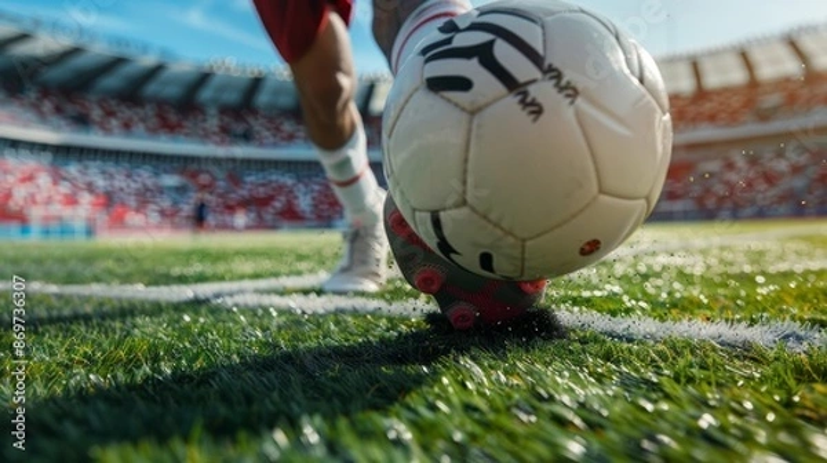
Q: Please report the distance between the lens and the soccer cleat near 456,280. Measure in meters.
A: Around 0.661 meters.
